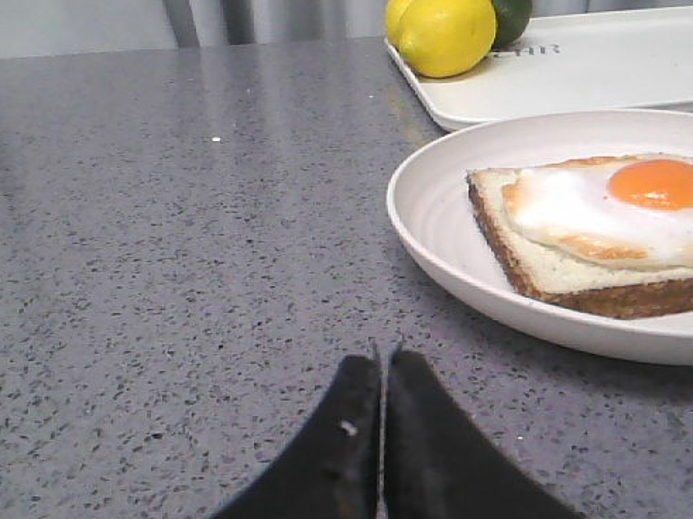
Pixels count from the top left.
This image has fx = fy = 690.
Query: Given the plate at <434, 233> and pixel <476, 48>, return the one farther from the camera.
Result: pixel <476, 48>
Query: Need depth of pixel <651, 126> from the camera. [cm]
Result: 34.4 cm
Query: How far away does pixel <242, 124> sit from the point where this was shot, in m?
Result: 0.461 m
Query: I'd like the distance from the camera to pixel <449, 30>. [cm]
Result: 48.2 cm
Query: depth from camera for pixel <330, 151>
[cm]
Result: 40.7 cm
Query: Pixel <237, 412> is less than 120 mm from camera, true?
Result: nope
